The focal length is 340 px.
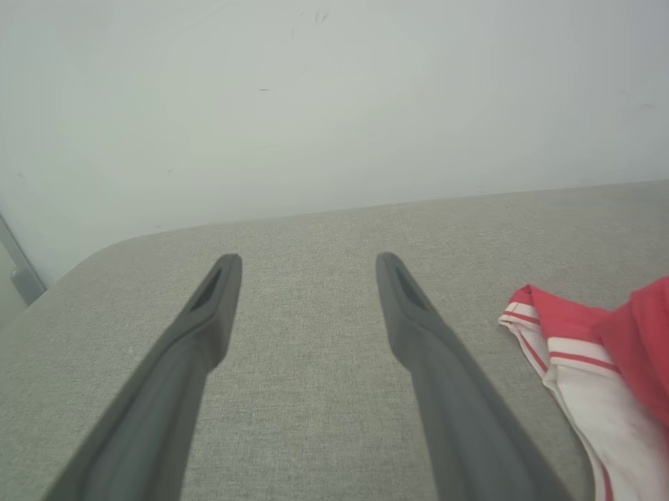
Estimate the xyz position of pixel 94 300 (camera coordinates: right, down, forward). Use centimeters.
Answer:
(-26.2, 5.5, 35.8)

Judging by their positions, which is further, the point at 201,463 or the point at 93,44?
the point at 93,44

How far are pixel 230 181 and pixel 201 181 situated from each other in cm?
5.6

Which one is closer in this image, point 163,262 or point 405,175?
point 163,262

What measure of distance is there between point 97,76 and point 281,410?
63.7cm

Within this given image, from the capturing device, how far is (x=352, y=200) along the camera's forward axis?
65.7cm

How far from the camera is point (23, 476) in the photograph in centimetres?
20.1

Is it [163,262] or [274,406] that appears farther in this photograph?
[163,262]

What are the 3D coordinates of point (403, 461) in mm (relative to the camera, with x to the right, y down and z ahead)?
(38, 117, 191)

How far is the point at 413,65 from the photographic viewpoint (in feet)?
1.769

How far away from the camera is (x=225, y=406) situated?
228 millimetres

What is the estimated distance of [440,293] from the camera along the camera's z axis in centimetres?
29.5

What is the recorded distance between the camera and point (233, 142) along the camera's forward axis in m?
0.602

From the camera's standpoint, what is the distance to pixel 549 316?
227mm

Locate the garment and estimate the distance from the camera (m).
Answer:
(637, 376), 0.181 m

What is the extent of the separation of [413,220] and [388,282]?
1.129 ft

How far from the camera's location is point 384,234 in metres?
0.397

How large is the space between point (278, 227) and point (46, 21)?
0.525 meters
